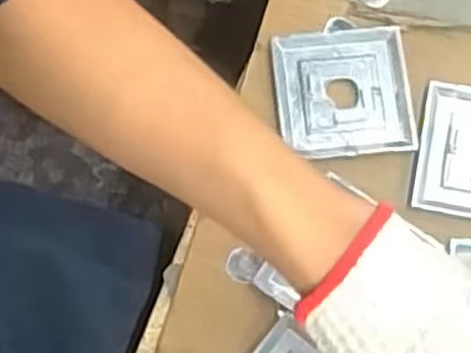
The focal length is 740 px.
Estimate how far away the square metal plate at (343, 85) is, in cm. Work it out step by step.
Edge pixels: (274, 100), (409, 85)
Actual size ≈ 9.3 cm
Size in pixels = √((409 − 274)² + (100 − 85)²) = 136 px
Distance = focal length × actual size ÷ size in pixels = 740 × 9.3 ÷ 136 = 50.6 cm
